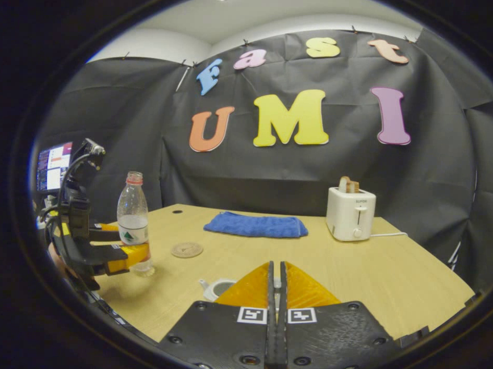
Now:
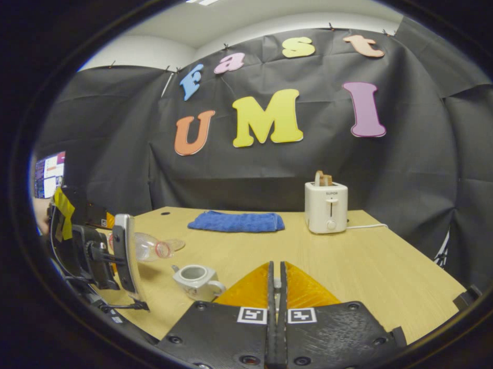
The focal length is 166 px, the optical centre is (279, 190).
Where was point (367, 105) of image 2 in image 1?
[394, 111]
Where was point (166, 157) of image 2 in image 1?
[179, 153]
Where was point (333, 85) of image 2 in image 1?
[359, 89]
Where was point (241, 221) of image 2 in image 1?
[262, 225]
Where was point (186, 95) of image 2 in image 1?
[203, 90]
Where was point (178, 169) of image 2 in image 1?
[193, 165]
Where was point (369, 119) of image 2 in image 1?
[395, 126]
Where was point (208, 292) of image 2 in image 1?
hidden
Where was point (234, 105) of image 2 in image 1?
[256, 102]
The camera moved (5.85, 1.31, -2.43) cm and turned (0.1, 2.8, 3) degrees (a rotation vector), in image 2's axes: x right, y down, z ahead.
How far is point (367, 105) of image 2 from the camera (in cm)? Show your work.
Match in image 1: (394, 111)
Lens distortion: too large to triangulate
Estimated depth ~ 53.6 cm
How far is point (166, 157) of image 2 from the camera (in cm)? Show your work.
Match in image 1: (179, 153)
Lens distortion: too large to triangulate
Estimated depth ~ 90.0 cm
